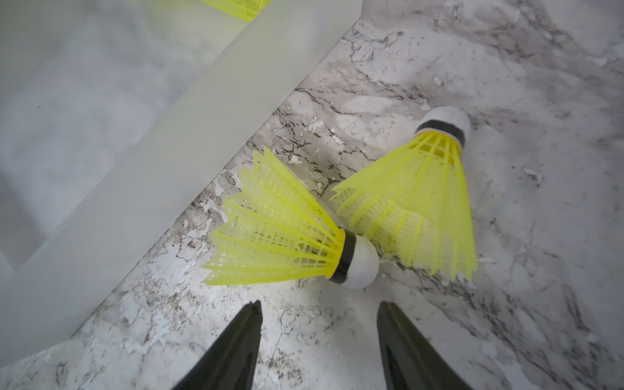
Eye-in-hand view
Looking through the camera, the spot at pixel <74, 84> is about 0.162 m away.
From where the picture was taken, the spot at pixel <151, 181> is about 0.105 m away.
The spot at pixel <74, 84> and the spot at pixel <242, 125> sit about 0.145 m from each other.
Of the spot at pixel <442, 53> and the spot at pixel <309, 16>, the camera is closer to the spot at pixel <309, 16>.
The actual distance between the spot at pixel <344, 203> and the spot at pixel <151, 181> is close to 0.099 m.
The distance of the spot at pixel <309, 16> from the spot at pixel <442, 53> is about 0.089 m.
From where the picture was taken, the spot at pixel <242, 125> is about 0.129 m away.
